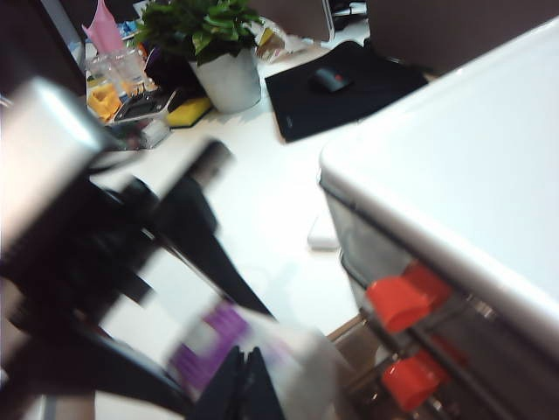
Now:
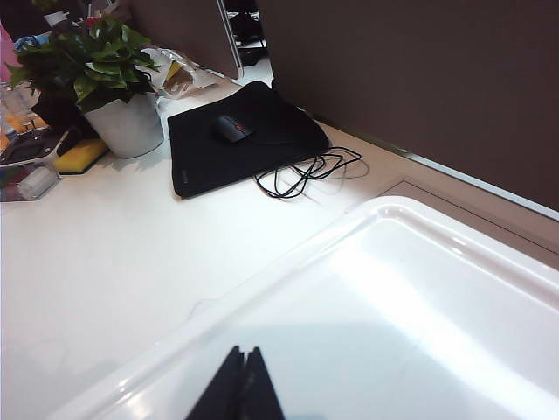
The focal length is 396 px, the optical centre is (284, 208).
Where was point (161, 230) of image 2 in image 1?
[271, 166]
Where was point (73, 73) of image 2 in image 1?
[191, 28]
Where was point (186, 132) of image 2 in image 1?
[284, 88]
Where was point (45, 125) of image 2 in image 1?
[155, 87]
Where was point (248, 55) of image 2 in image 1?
[336, 21]
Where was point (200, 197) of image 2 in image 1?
[304, 139]
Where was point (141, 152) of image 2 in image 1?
[242, 108]
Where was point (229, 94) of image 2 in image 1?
[320, 56]
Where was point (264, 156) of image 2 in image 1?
[365, 101]
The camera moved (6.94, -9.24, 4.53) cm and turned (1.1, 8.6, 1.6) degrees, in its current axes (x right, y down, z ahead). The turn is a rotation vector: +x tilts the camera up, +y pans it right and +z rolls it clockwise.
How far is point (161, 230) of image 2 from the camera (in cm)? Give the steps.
Same point in image 1: (271, 166)
Lens distortion: small
Without the rotation = (271, 166) rotated by (-1.1, -8.6, -1.6) degrees = (210, 174)
Shift in y = 174 − 230 = -56 px
Pixels from centre = 174 − 208 = -34 px
Depth = (focal length × move down − pixels from centre × move ahead) / shift = (396 × (-9.24) − (-34) × 4.53) / (-56) = (-3659.04 − (-154.02)) / (-56) = -3505.02 / (-56) = 62.6 cm
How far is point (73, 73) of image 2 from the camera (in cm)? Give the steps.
Same point in image 1: (191, 28)
Lens distortion: small
Without the rotation = (191, 28) rotated by (-1.1, -8.6, -1.6) degrees = (121, 32)
Shift in x = 121 − 73 = 48 px
Pixels from centre = 121 − 284 = -163 px
Depth = (focal length × move right − pixels from centre × move ahead) / shift = (396 × 6.94 − (-163) × 4.53) / 48 = (2748.24 − (-738.39)) / 48 = 3486.63 / 48 = 72.6 cm
